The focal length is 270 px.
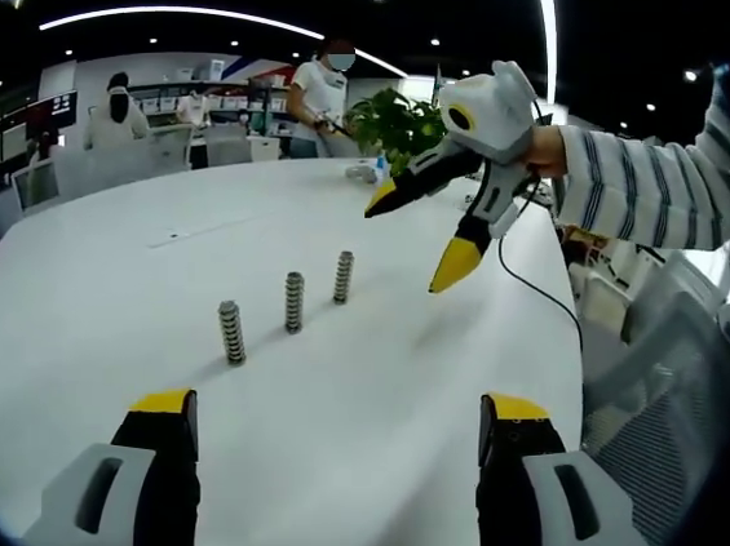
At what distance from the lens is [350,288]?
1.060ft

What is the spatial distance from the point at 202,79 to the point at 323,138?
5.077m

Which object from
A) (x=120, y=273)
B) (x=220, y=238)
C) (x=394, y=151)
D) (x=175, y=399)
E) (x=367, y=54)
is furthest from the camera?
(x=367, y=54)

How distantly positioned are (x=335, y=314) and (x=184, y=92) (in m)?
6.116

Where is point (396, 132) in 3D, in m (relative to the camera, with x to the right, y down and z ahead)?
(0.091, -0.390, 0.685)

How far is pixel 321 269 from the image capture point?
35.0 cm

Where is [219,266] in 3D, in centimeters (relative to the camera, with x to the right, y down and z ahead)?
(-18.6, -0.8, 31.3)

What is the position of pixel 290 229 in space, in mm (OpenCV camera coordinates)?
(-128, -76, 453)

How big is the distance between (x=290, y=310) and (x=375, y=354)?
0.277 feet

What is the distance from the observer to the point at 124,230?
13.89 inches

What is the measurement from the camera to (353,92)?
5371 millimetres

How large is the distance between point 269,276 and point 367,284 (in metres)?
0.120

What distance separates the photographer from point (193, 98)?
3178mm

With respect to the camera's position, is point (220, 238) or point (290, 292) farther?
point (220, 238)

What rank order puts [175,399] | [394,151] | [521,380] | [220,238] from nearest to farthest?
[175,399]
[521,380]
[220,238]
[394,151]

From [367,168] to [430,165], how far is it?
71.3 cm

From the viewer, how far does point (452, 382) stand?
0.713ft

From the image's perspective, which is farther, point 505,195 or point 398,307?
point 398,307

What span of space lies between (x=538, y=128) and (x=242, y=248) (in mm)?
393

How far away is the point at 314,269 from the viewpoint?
0.347 metres

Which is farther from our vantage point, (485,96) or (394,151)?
(394,151)

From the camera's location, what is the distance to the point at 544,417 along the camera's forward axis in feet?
0.252

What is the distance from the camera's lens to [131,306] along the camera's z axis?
0.212 m
